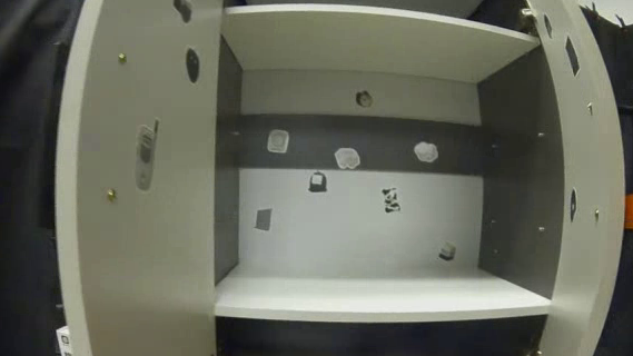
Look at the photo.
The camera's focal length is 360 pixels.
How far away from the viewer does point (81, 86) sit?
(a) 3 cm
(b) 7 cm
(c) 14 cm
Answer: c
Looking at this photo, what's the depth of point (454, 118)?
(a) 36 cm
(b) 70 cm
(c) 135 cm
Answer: b
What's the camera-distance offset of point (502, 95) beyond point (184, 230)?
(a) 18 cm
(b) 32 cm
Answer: b
